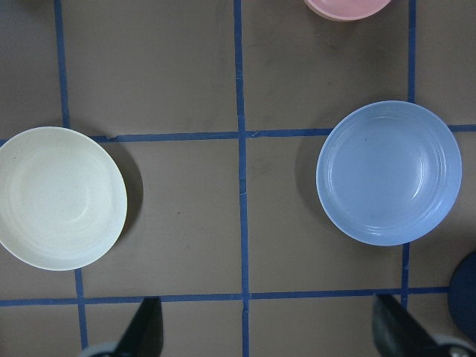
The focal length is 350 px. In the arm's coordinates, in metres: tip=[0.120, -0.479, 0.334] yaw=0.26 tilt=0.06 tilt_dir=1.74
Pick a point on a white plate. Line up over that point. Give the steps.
White plate: pixel (60, 196)
Going straight down, the gripper lands at: (247, 205)
Gap right in the picture ≈ -0.268 m
Gap up in the picture ≈ 0.021 m
Picture right, in the arm's axes = (cos(yaw), sin(yaw)) = (cos(0.26), sin(0.26)) = (0.966, 0.257)
Picture up, in the arm's axes = (-sin(yaw), cos(yaw)) = (-0.257, 0.966)
Move = gap right · picture right + gap up · picture up = -0.268 · (0.966, 0.257) + 0.021 · (-0.257, 0.966) = (-0.264, -0.049) m
New position = tip + move = (0.120, -0.479) + (-0.264, -0.049) = (-0.144, -0.528) m
Distance to move = √((-0.264)² + (-0.049)²) = 0.269 m
Already lined up (within 0.02 m)? 0.269 ≥ 0.02, so no
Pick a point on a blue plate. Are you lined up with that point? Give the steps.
Blue plate: pixel (387, 172)
Going straight down, the gripper lands at: (247, 205)
Gap right in the picture ≈ 0.201 m
Gap up in the picture ≈ 0.044 m
Picture right, in the arm's axes = (cos(yaw), sin(yaw)) = (cos(0.26), sin(0.26)) = (0.966, 0.257)
Picture up, in the arm's axes = (-sin(yaw), cos(yaw)) = (-0.257, 0.966)
Move = gap right · picture right + gap up · picture up = 0.201 · (0.966, 0.257) + 0.044 · (-0.257, 0.966) = (0.183, 0.094) m
New position = tip + move = (0.120, -0.479) + (0.183, 0.094) = (0.303, -0.385) m
Distance to move = √(0.183² + 0.094²) = 0.206 m
Lined up (within 0.02 m)? 0.206 ≥ 0.02, so no
